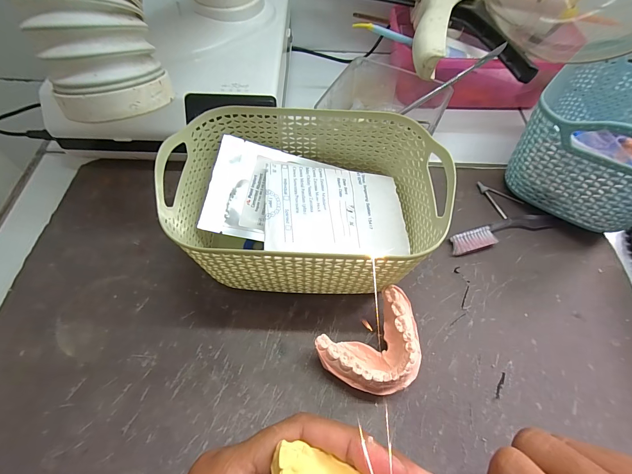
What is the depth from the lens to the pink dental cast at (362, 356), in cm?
20.5
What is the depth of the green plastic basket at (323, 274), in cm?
22.8
